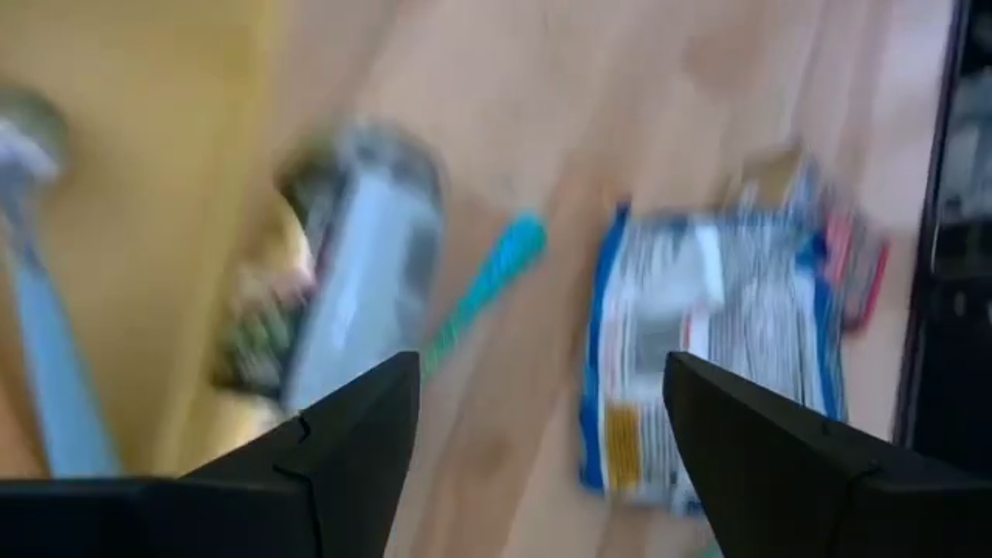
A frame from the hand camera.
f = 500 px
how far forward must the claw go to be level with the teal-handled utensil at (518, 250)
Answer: Along the gripper's pointing direction, the teal-handled utensil at (518, 250) lies ahead of the fingertips by 12.3 centimetres.
